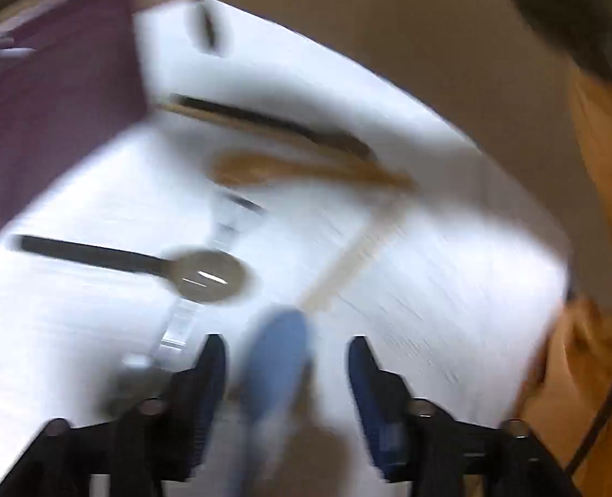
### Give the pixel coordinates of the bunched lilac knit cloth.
I can't find the bunched lilac knit cloth in this picture.

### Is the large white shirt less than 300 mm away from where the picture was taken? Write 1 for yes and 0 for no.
I can't answer that: there isn't a large white shirt in the photo.

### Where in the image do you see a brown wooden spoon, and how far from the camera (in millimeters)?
(284, 167), 224 mm

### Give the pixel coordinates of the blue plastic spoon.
(267, 404)

